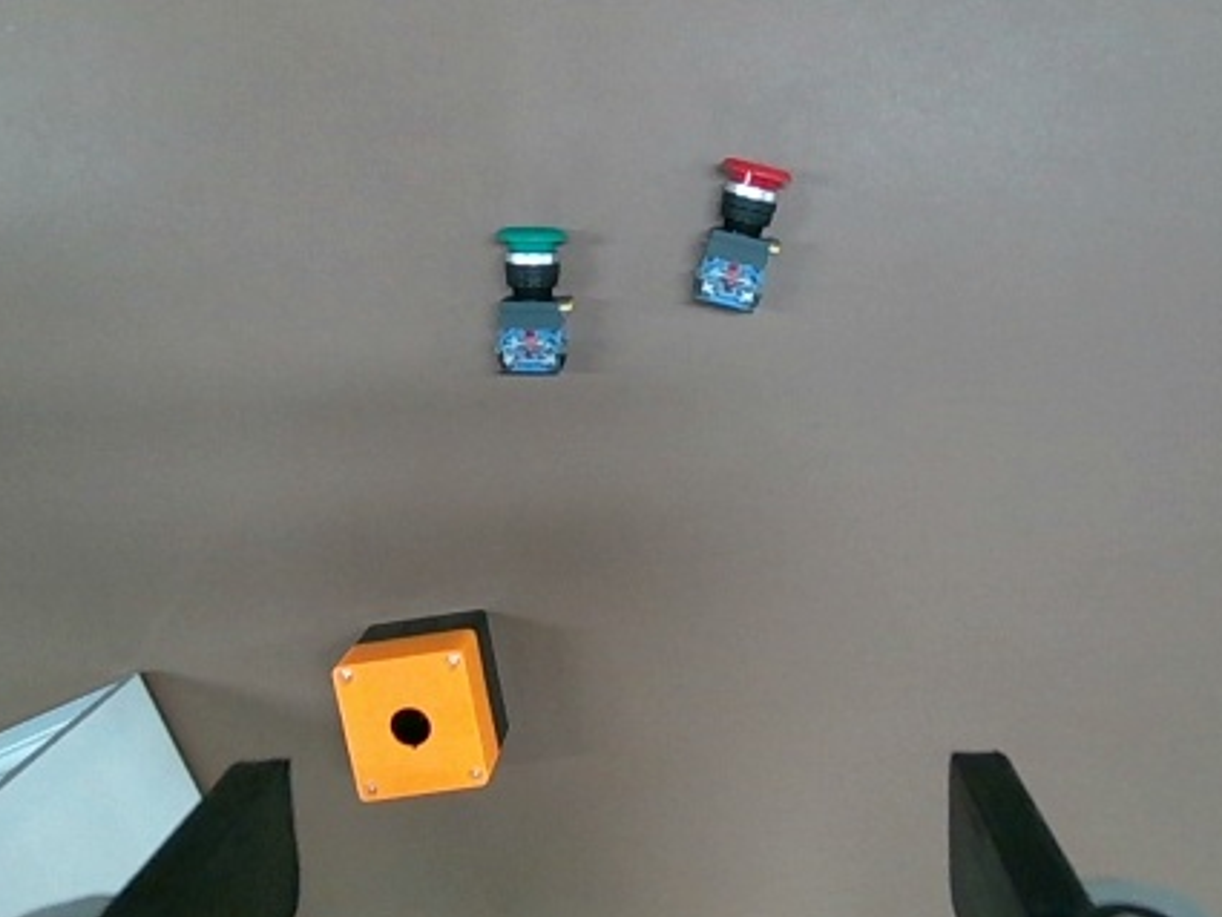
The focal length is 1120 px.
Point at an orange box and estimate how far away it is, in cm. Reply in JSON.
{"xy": [418, 694], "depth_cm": 59.3}
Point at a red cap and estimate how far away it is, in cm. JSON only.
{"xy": [757, 176], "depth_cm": 59.3}
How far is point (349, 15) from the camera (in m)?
0.60
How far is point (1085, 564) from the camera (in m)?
0.64
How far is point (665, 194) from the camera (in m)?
0.61
